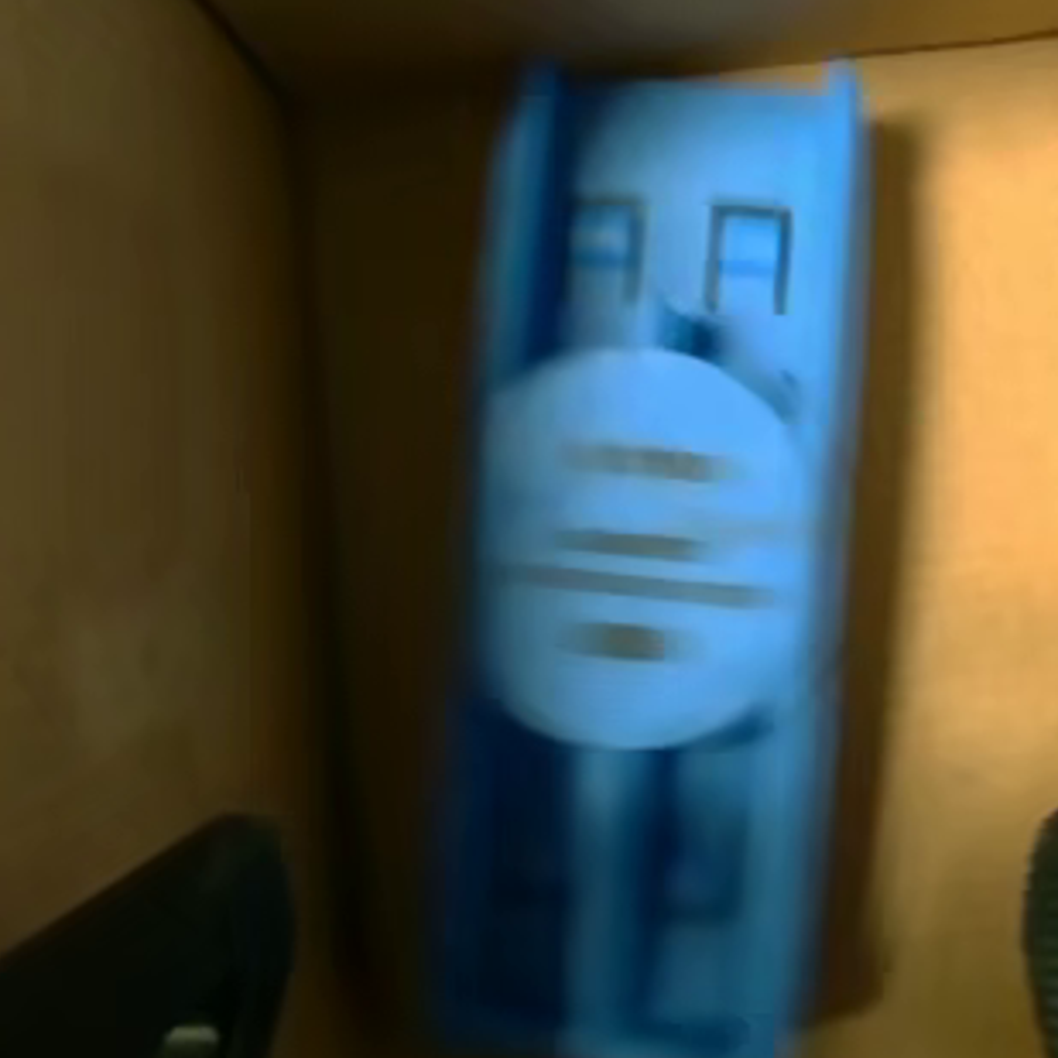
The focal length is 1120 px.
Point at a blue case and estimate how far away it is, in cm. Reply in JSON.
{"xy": [638, 796], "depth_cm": 15.4}
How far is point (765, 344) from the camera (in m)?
0.16
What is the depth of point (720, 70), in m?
0.18
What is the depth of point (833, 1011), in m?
0.17
